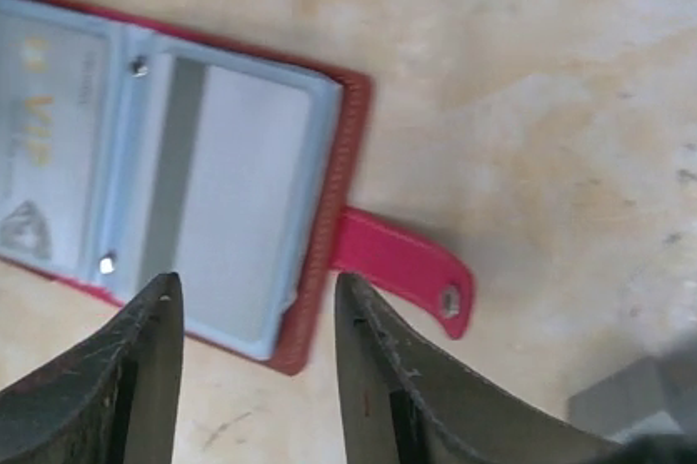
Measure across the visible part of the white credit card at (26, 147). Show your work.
True span ≈ 9.4 cm
Opposite edges: (14, 260), (43, 8)
Span in the image = √((43 − 14)² + (260 − 8)²) = 254 px
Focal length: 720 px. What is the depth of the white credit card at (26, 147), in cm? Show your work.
Depth = focal length × true span ÷ span in the image = 720 × 9.4 ÷ 254 = 26.6 cm
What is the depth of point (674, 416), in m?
0.182
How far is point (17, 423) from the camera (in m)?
0.073
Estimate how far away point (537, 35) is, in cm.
19.8
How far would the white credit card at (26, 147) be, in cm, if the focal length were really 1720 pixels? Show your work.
Depth = focal length × true span ÷ span in the image = 1720 × 9.4 ÷ 254 = 63.7 cm
